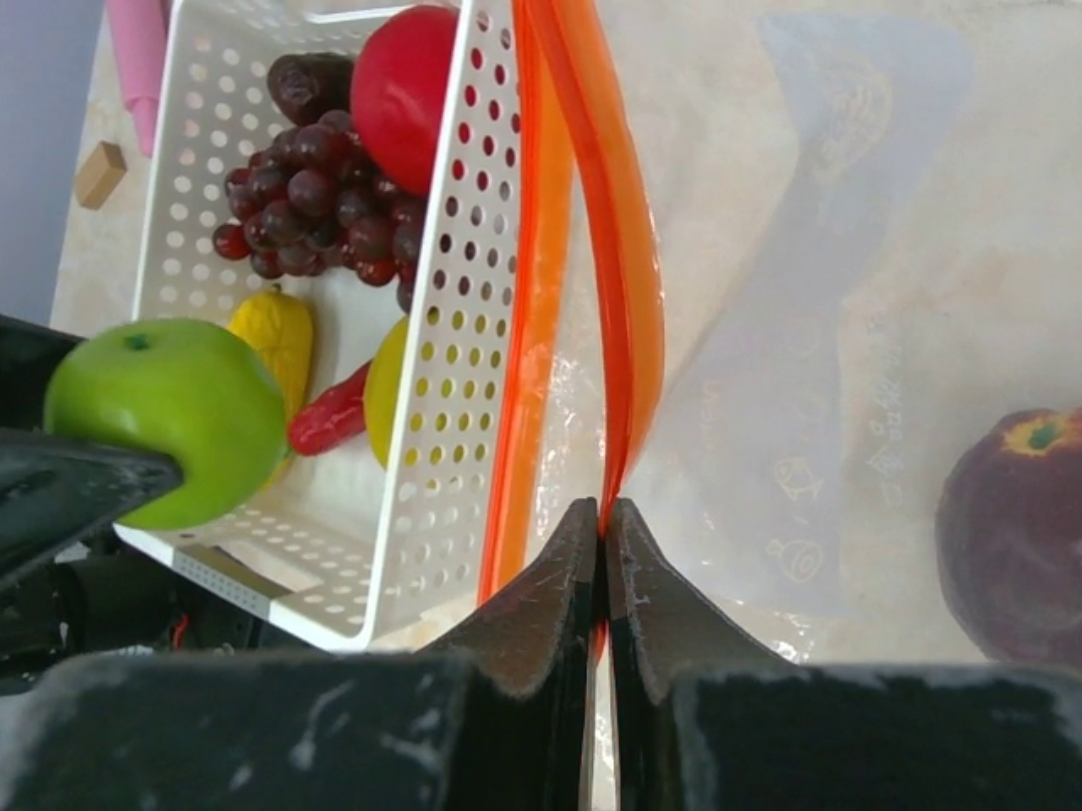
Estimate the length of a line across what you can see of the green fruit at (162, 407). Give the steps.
Actual size ≈ 7.7 cm
Edge pixels: (105, 333), (239, 505)
Size in pixels = √((239 − 105)² + (505 − 333)²) = 218 px
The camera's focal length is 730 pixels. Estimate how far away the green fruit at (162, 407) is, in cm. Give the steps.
Depth = focal length × actual size ÷ size in pixels = 730 × 7.7 ÷ 218 = 25.8 cm
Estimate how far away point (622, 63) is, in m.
0.338
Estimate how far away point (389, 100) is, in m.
0.305
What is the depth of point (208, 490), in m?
0.257
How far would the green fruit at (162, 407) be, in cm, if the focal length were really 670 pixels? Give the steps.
Depth = focal length × actual size ÷ size in pixels = 670 × 7.7 ÷ 218 = 23.7 cm
